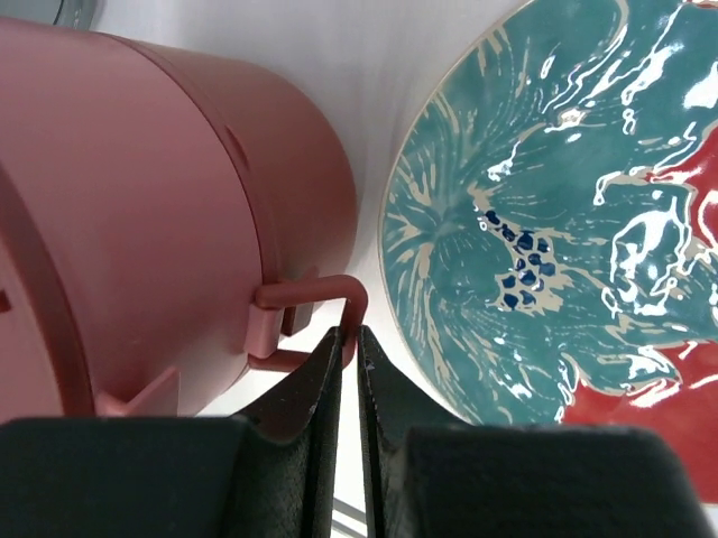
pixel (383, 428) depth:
6.9 cm.
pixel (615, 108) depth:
16.2 cm.
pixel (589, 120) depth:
16.7 cm.
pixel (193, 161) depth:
12.3 cm.
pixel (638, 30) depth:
14.8 cm.
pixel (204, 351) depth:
12.1 cm.
